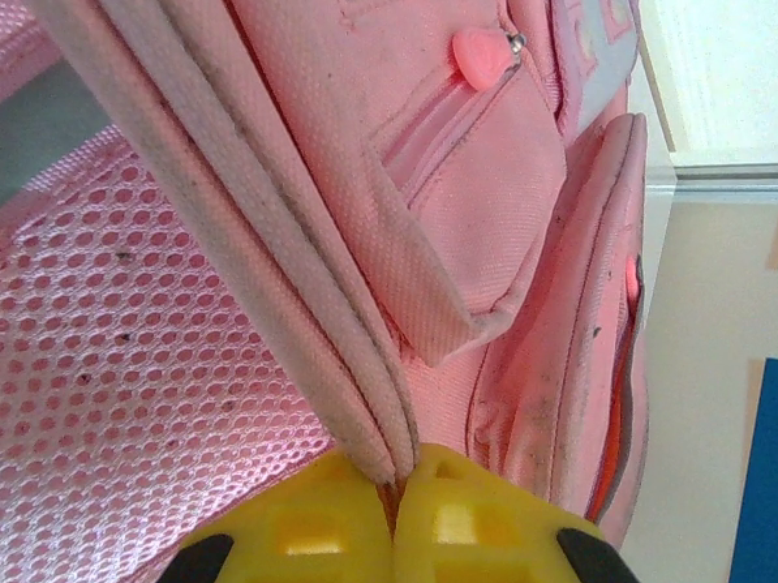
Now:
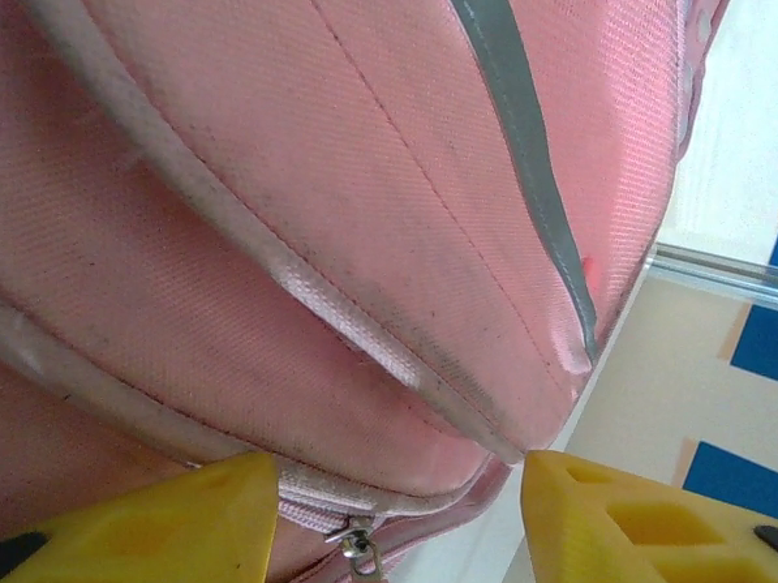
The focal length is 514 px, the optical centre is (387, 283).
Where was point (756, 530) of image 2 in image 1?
on the gripper
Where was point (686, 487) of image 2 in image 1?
[761, 408]
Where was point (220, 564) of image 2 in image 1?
on the gripper
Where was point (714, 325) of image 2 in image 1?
[755, 235]
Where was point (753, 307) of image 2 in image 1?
out of view
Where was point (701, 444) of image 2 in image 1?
[768, 361]
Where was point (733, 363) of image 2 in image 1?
out of view
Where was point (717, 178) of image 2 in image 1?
[717, 93]
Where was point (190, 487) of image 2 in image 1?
on the gripper
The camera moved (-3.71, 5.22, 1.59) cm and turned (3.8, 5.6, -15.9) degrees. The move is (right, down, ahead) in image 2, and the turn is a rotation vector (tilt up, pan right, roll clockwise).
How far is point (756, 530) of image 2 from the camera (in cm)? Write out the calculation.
In image 1: it moves with the camera, so can't triangulate
Estimated depth ~ 6.2 cm
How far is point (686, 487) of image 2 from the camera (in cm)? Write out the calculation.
In image 1: (761, 408)
Lens distortion: small
Corrected for the turn = (761, 408) rotated by (-3.8, -5.6, 15.9) degrees = (647, 524)
Parallax in x = 647 - 686 = -39 px
Pixels from centre = 647 - 387 = 260 px
Depth = (focal length * move right - pixels from centre * move ahead) / parallax = (514 * (-3.71) - 260 * 1.59) / (-39) = (-1906.94 - 413.4) / (-39) = -2320.34 / (-39) = 59.5 cm
